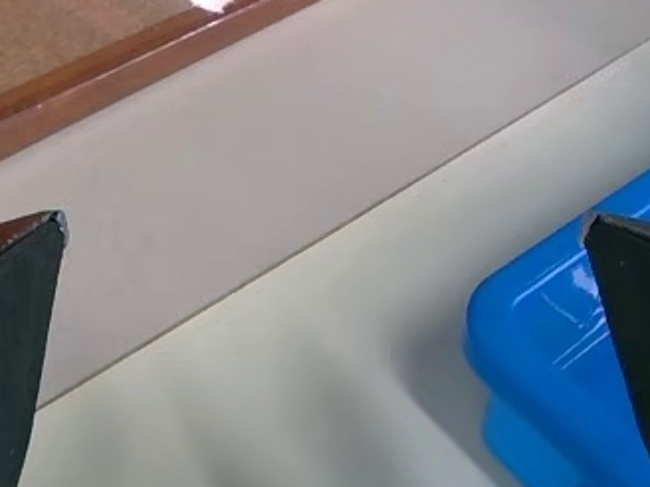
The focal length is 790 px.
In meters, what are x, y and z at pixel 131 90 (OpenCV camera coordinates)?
(-0.077, -0.061, 0.305)

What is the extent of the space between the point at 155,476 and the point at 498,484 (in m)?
0.09

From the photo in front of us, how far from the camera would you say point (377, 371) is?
230mm

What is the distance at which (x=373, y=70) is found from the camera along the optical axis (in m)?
0.33

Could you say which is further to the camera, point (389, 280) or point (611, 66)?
point (611, 66)

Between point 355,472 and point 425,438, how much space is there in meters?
0.02

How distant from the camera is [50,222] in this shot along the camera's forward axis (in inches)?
3.60

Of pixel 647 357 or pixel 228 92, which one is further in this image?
pixel 228 92

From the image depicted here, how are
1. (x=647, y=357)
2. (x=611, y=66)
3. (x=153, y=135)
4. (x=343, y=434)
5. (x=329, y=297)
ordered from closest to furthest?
(x=647, y=357) → (x=343, y=434) → (x=329, y=297) → (x=153, y=135) → (x=611, y=66)

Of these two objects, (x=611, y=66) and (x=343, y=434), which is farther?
(x=611, y=66)

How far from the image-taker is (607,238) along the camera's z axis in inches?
4.01

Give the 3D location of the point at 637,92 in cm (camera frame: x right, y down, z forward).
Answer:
(12.7, -6.2, 32.5)

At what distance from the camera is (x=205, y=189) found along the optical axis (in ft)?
0.89

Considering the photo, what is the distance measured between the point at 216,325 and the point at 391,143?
4.05 inches

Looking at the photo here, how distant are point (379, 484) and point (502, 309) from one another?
0.203 ft

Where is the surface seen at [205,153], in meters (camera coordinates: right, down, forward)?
(-0.044, -0.033, 0.284)

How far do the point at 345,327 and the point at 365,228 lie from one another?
0.04 metres

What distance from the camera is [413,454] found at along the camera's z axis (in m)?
0.21

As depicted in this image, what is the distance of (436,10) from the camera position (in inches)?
14.21

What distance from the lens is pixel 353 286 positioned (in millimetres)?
250

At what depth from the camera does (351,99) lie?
310 millimetres

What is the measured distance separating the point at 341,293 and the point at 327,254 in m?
0.02

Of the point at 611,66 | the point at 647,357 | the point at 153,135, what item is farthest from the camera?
the point at 611,66
